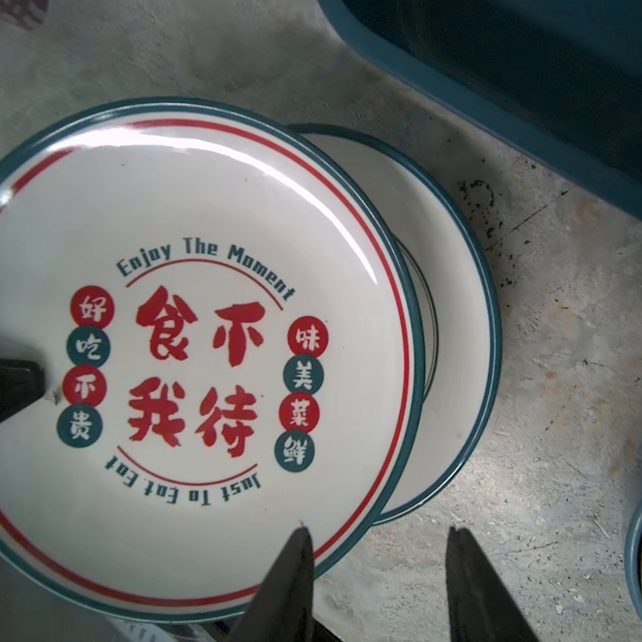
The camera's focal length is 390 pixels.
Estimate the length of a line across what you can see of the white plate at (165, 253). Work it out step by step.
Real span ≈ 20.6 cm
Edge pixels: (129, 102), (219, 617)
Apparent span = √((219 − 129)² + (617 − 102)²) = 523 px
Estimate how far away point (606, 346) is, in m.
0.196
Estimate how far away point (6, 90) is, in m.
0.295
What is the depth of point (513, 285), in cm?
20.5
